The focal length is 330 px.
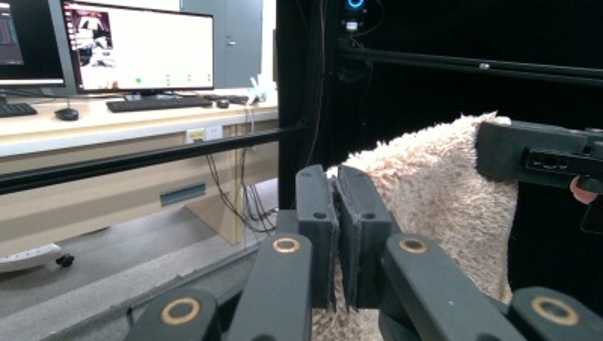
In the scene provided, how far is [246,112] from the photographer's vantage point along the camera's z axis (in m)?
1.533

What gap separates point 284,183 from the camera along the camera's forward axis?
5.003 ft

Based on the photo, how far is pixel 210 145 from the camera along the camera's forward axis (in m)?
1.092

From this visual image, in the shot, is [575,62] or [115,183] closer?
[575,62]

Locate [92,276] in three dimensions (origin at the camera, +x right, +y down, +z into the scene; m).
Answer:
(-0.941, 0.479, 1.437)

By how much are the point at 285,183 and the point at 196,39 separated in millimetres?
821

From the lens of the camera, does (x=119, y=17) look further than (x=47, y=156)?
Yes

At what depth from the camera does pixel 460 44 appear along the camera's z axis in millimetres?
1061

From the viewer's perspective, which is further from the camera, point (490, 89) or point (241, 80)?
point (241, 80)

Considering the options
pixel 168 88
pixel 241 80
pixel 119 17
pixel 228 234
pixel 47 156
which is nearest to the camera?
pixel 47 156

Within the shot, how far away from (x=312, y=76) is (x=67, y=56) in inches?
39.66

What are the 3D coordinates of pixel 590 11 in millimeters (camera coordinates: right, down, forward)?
(728, -401, 838)

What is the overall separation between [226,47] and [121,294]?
4010mm

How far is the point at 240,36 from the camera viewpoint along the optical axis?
4.721 metres

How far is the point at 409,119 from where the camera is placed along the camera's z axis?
1.291m

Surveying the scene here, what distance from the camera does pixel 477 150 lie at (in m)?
0.161

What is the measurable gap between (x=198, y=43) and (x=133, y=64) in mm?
321

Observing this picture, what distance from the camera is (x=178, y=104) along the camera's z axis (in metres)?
1.462

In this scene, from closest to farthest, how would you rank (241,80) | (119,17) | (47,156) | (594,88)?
(594,88) → (47,156) → (119,17) → (241,80)

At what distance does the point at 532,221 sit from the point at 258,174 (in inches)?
46.81

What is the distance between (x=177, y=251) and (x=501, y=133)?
68.50 inches

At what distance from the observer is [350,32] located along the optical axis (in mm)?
1302

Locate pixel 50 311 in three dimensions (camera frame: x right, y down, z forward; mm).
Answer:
(-984, 553, 1244)
